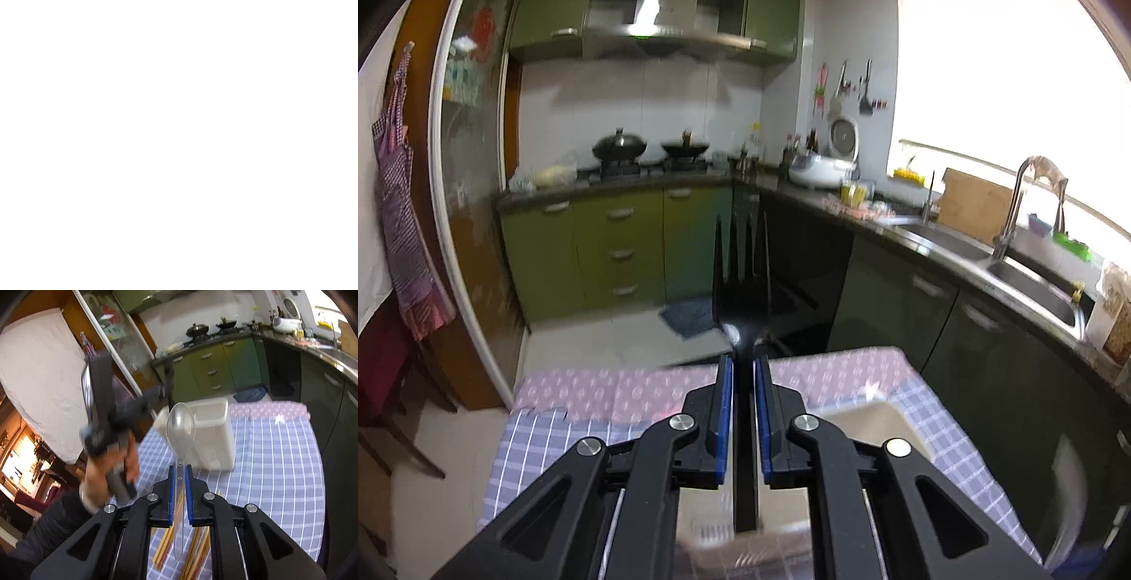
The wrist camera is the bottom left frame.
Judging from the image, how far is the white utensil caddy at (214, 437) from the blue checked tablecloth at (279, 468)? No need to be exact.
180 mm.
Judging from the image, how far is the spot at pixel (145, 351) from the spot at pixel (232, 439)? No need to be exact.
1760 mm.
Judging from the image, how far is the spot at pixel (277, 450) from the spot at pixel (269, 371)? No need to be exact.
1330 mm.
Judging from the image, how far is the spot at pixel (145, 352) from the spot at pixel (230, 335)? No need to be exact.
1067 mm.
At what distance from the camera does the blue checked tablecloth at (279, 468) appear? No need to be exact.
241 mm.
Is the white utensil caddy at (214, 437) more in the foreground than the spot at pixel (145, 351)? Reply YES or NO.
YES.
Compare the depth of the spot at pixel (230, 496) and the spot at pixel (230, 335). Which is farther?
The spot at pixel (230, 335).
Who's closer to the camera, the spot at pixel (269, 371) or the spot at pixel (277, 450)?
The spot at pixel (277, 450).
